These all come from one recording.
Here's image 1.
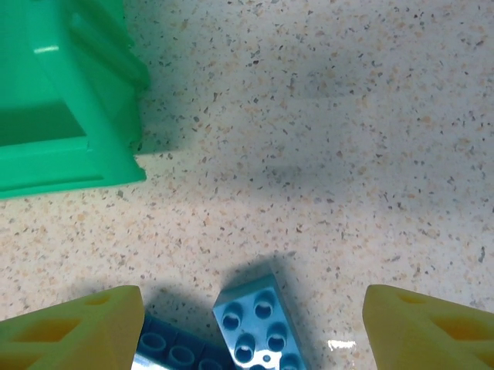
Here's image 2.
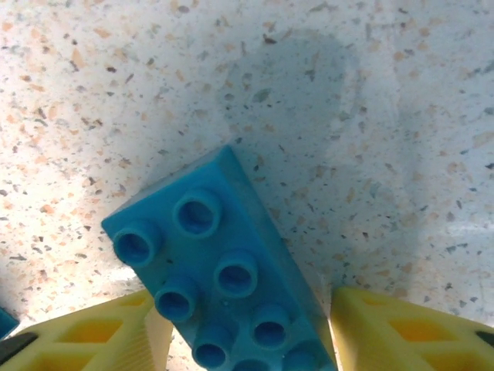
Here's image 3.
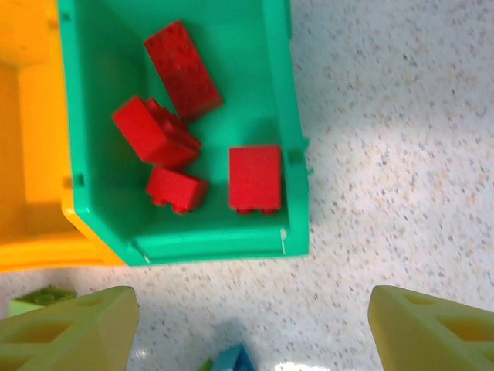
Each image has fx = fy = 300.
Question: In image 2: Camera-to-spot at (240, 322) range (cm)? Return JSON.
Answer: {"answer_cm": 7.1}

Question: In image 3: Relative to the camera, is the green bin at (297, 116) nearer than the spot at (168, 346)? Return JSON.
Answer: {"answer": true}

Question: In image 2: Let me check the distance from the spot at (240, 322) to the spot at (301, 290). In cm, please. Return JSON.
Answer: {"answer_cm": 1.7}

